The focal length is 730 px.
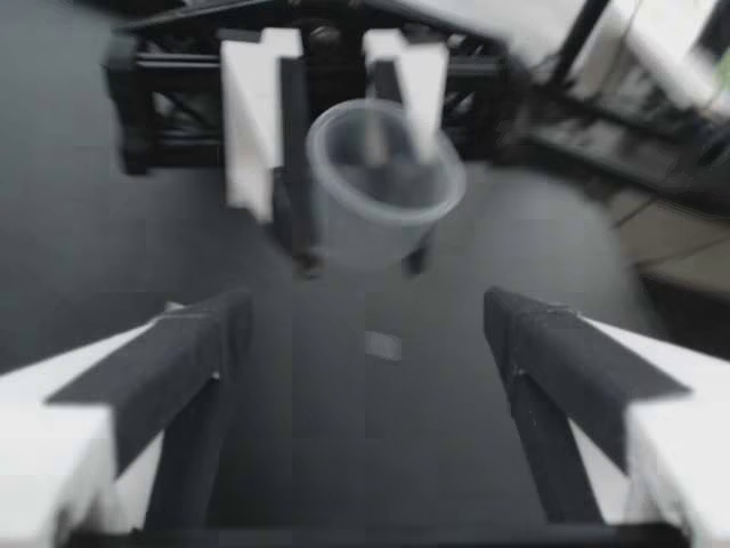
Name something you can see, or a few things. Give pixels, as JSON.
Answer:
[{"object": "cup", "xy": [381, 182]}]

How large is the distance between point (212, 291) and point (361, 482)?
0.126m

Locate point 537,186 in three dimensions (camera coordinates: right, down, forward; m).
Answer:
(0.123, -0.069, 0.601)

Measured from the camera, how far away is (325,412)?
336 mm

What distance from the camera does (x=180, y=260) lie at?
1.247 feet

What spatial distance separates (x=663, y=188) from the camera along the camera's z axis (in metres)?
0.667

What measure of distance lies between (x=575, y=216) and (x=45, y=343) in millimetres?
409

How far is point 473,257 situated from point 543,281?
0.166ft

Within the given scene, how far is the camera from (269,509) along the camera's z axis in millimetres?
289

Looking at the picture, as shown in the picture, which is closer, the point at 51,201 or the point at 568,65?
the point at 51,201

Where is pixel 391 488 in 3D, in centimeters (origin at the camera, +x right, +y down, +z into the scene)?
(0.2, 9.5, 31.7)

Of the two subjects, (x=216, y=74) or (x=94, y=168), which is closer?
(x=216, y=74)

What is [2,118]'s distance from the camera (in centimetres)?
41.5

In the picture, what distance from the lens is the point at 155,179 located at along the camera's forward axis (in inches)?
16.71

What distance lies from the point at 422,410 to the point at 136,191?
0.663 feet

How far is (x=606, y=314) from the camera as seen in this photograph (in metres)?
0.485

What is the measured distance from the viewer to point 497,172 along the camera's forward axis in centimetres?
59.4

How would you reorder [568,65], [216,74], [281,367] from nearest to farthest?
[216,74]
[281,367]
[568,65]
